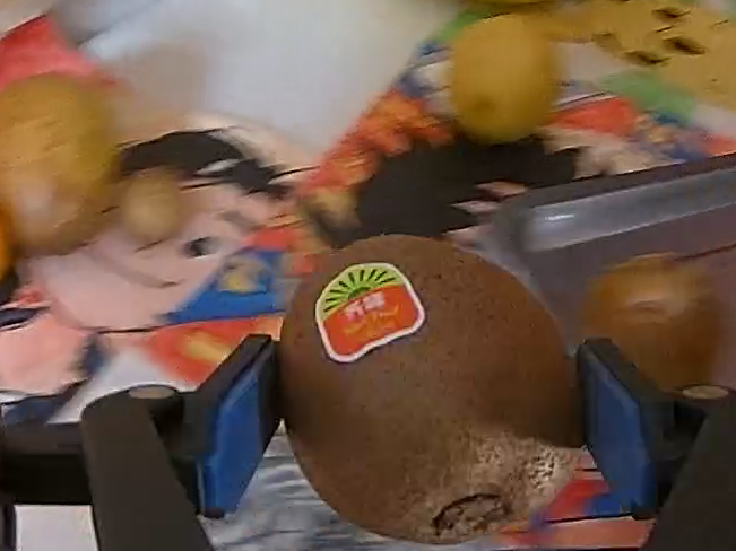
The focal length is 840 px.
Question: Exceeds 90 mm in width: the kiwi at (449, 431)? Yes or no?
Answer: no

Question: So which is further, the round brown fruit at (656, 308) or the metal tray at (706, 212)?
Answer: metal tray

Question: Report the depth value at the kiwi at (449, 431). Give it in millimetres. Leave out the unit.
Answer: 129

